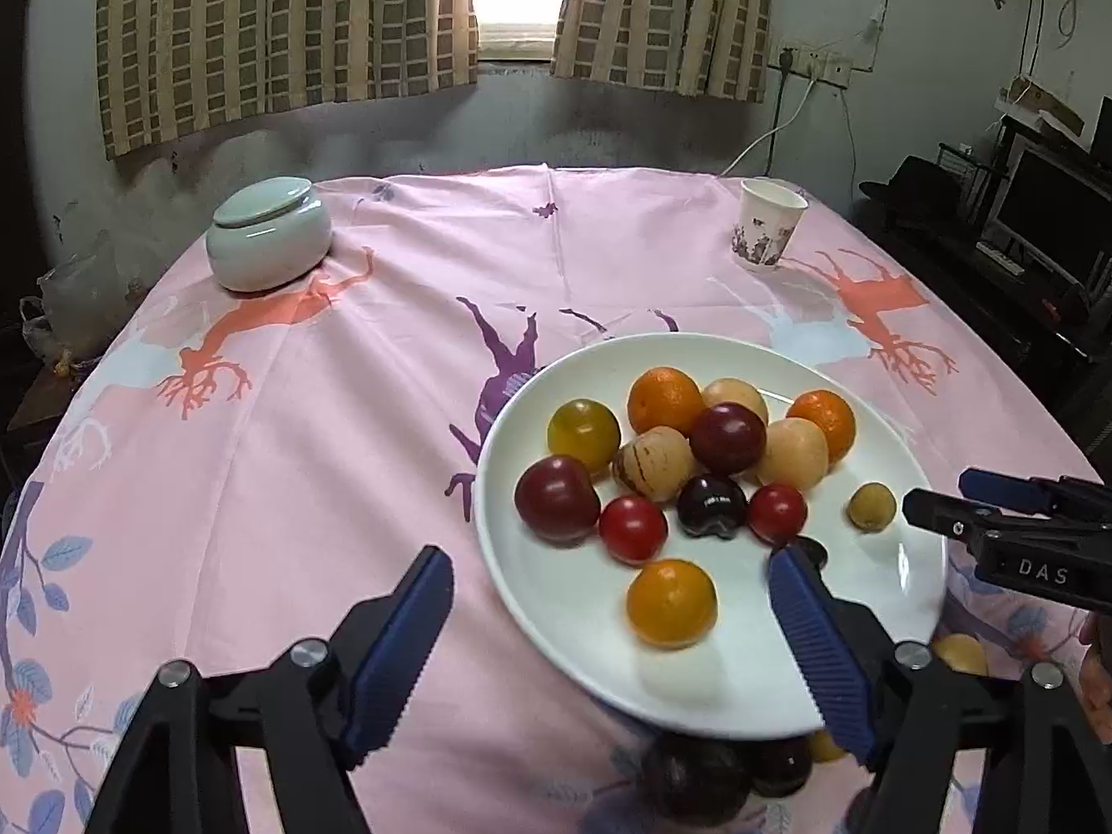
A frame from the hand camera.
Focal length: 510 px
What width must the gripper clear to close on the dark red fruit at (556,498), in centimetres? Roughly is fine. 4 cm
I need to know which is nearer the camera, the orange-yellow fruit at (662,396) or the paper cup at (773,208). The orange-yellow fruit
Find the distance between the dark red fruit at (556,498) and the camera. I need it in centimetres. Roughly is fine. 23 cm
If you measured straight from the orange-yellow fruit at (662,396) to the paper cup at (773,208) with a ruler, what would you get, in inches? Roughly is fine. 11 in
